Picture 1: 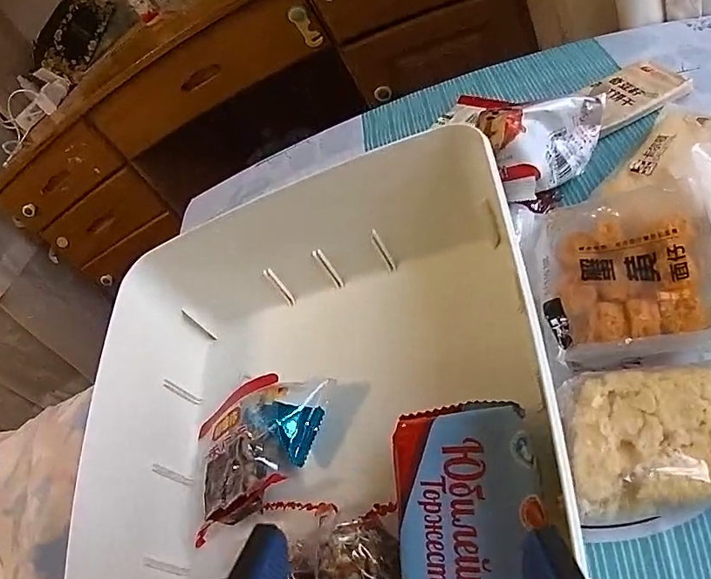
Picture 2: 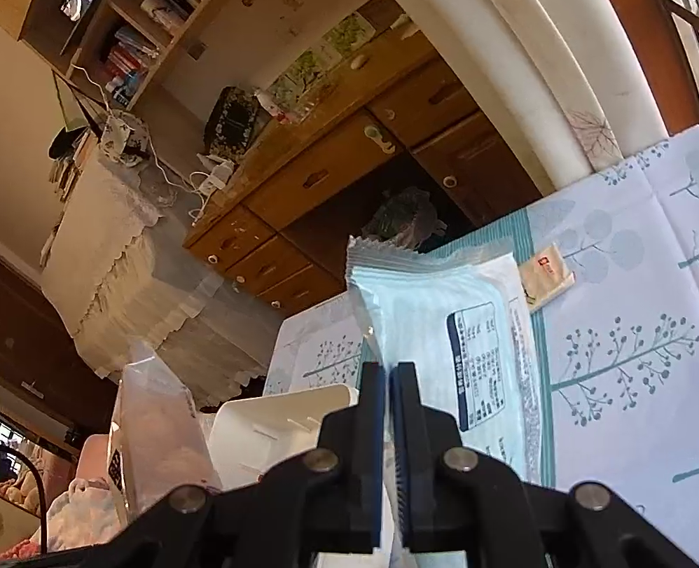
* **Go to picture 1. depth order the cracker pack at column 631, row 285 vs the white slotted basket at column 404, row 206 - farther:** white slotted basket
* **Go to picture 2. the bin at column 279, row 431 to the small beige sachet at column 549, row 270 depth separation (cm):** 17
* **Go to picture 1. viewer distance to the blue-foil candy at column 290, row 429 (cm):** 28
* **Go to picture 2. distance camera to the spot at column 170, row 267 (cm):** 148
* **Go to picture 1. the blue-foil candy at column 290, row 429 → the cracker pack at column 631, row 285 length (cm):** 19
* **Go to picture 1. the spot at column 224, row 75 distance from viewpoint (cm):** 94
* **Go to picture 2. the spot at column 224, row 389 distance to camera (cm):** 199
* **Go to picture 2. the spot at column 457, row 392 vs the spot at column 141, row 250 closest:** spot at column 457, row 392
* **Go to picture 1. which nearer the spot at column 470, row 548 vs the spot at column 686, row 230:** spot at column 470, row 548
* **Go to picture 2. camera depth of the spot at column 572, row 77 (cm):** 30
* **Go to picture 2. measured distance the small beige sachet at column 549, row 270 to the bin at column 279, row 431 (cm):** 38
